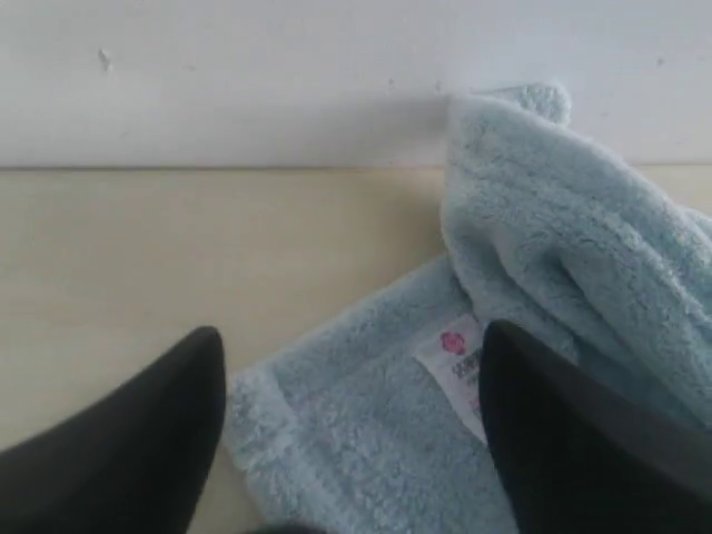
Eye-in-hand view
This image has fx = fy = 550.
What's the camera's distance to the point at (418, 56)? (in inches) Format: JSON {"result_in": 7.3}
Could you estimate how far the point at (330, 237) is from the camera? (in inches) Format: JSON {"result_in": 8.1}
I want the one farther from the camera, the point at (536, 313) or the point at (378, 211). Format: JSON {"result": "point at (378, 211)"}
